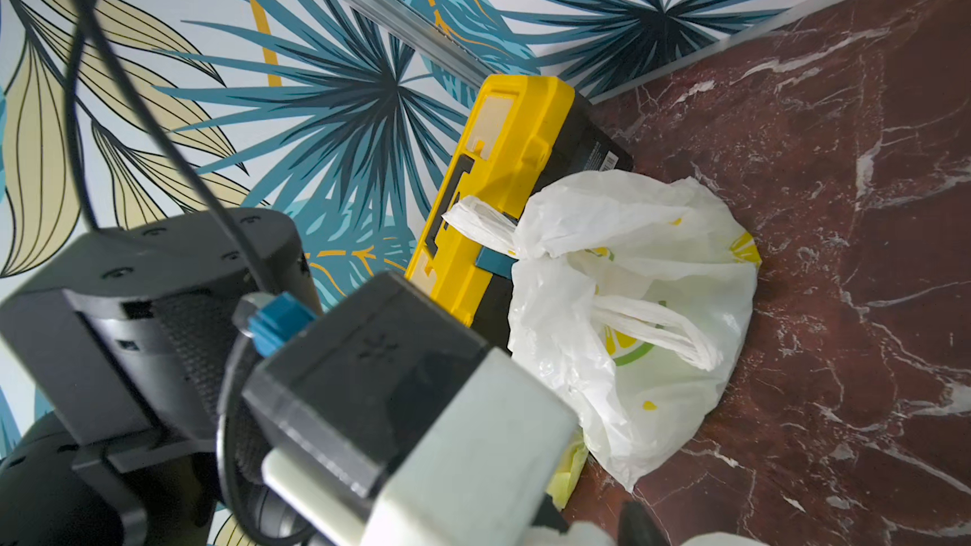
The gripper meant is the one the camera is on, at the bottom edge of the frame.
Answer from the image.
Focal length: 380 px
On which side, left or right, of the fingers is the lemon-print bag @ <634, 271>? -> Right, that's it.
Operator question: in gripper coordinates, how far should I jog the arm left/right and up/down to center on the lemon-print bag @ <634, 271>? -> Move 8.0 cm to the right and 2.9 cm down.
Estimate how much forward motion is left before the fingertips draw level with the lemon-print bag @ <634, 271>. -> 22.7 cm in the pointing direction.
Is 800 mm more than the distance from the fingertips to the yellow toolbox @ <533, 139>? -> Yep
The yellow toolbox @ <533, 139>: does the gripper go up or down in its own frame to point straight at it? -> For pointing at the yellow toolbox @ <533, 139>, the required vertical shift in the end effector's frame is up.
